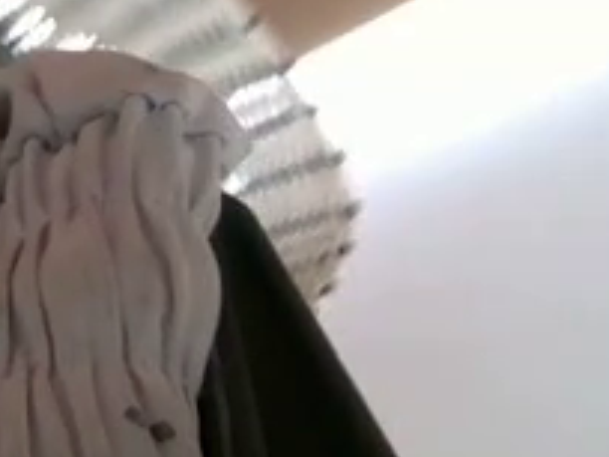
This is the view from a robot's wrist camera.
Q: Quick one: depth of point 562,356 in m?
A: Point 562,356 appears at a camera distance of 0.817 m.
Q: How far is it from point 449,171 over to point 586,180 in m?
A: The estimated distance from point 586,180 to point 449,171 is 0.130 m.
Q: Which is further off, point 291,150 or point 449,171?
A: Of point 291,150 and point 449,171, the one sitting further away is point 449,171.
